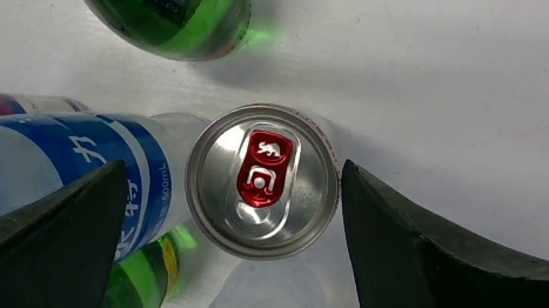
1. Let's figure out how wide the silver can @ (263, 185) is. Measure in cm. A rough figure will do.
I'd estimate 5 centimetres.
2. Determine whether the green bottle @ (140, 281) or the silver can @ (263, 185) is closer to the camera.
The silver can, it seems.
